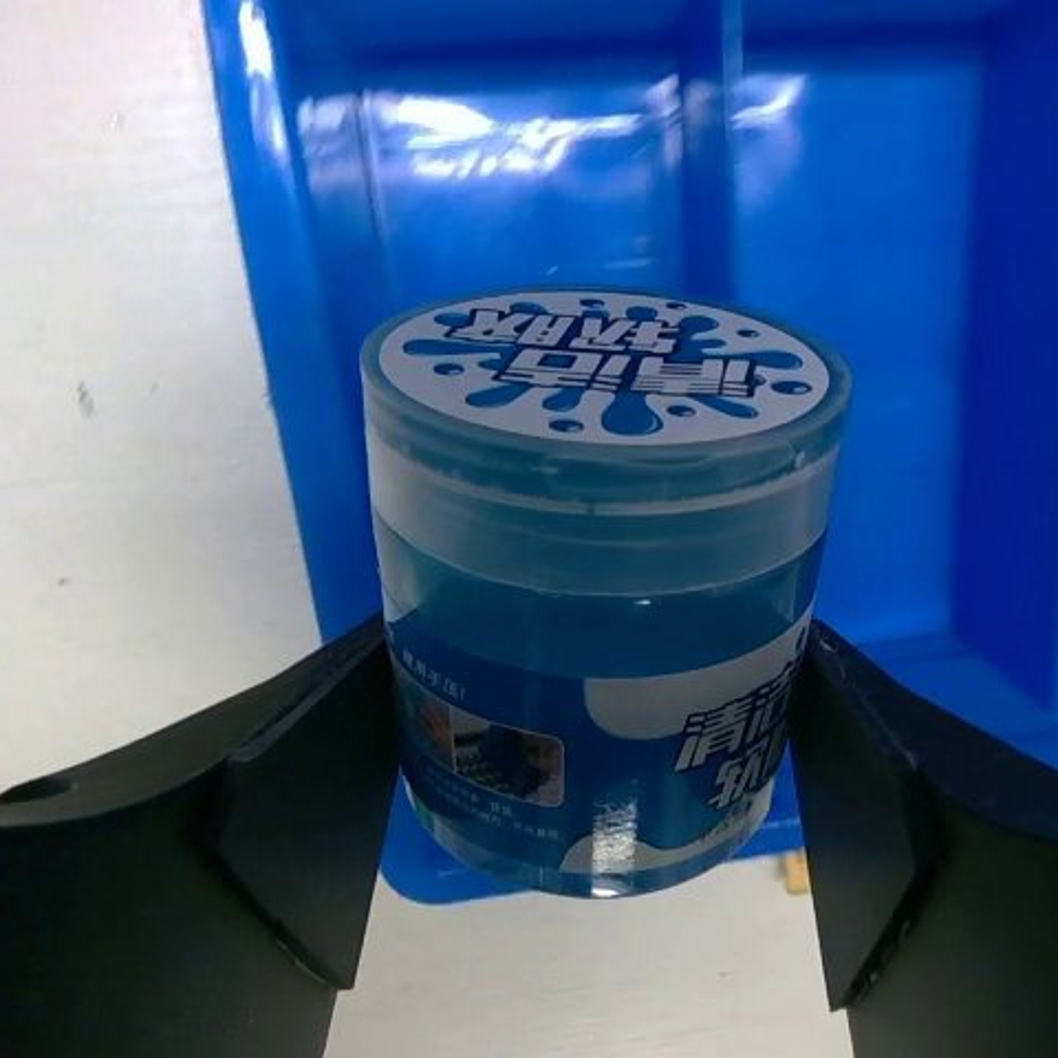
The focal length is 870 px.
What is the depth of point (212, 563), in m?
0.247
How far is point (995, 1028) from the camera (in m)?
0.068
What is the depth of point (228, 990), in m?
0.082
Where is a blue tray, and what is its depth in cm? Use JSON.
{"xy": [1043, 331], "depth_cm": 22.1}
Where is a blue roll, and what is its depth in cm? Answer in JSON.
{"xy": [605, 554], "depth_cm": 9.4}
